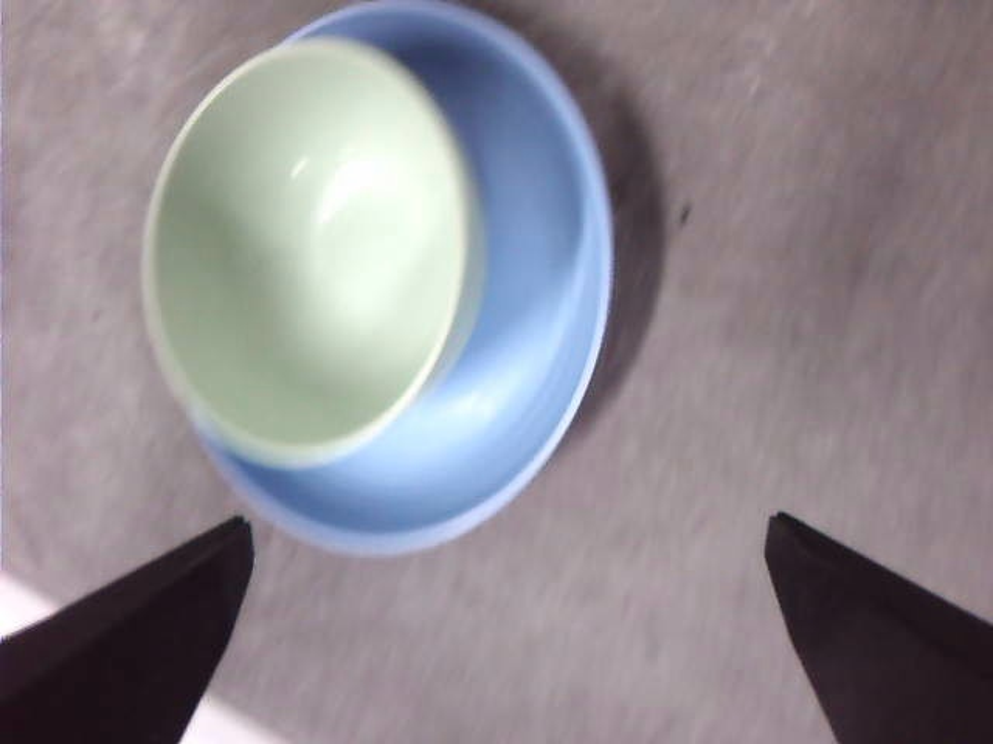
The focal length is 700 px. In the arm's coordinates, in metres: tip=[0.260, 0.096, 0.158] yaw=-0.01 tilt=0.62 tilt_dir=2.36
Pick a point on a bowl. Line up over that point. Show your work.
Bowl: pixel (312, 250)
Going straight down, the gripper lands at: (687, 473)
Offset right in the image: about -0.154 m
Offset up in the image: about 0.088 m
Image right, in the arm's axes = (cos(yaw), sin(yaw)) = (cos(-0.01), sin(-0.01)) = (1.000, -0.010)
Image up, in the arm's axes = (-sin(yaw), cos(yaw)) = (0.010, 1.000)
Move = offset right * image right + offset up * image up = -0.154 * (1.000, -0.010) + 0.088 * (0.010, 1.000) = (-0.153, 0.090) m
Target = tip + move = (0.260, 0.096) + (-0.153, 0.090) = (0.107, 0.186) m
Length of the move = sqrt((-0.153)^2 + 0.090^2) = 0.178 m
Lined up before moving (within 0.02 m)? 0.178 >= 0.02, so no
